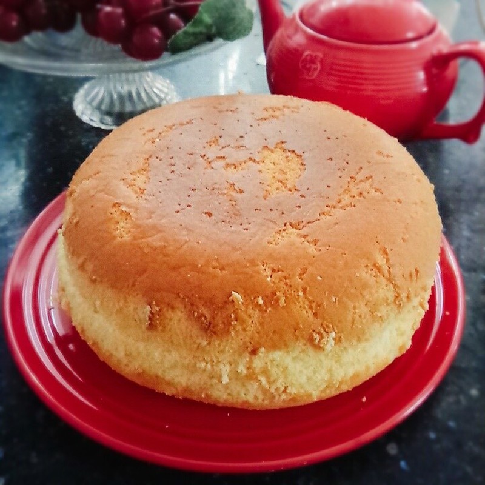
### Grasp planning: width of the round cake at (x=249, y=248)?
7.6 inches

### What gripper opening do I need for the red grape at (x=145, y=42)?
1.0 inches

